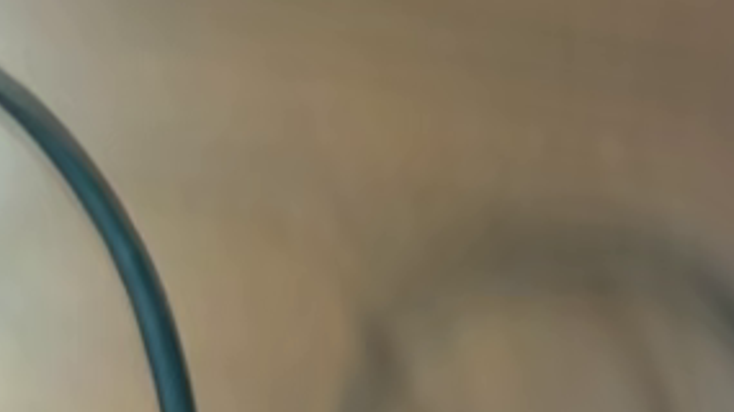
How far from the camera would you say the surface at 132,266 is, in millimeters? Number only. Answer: 205
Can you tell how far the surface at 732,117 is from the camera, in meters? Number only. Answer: 0.236
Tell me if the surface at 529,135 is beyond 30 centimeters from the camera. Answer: nope
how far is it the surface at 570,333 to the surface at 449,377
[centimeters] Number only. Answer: 3.2
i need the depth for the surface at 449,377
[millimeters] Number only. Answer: 214
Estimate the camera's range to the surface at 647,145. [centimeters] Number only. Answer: 23.1
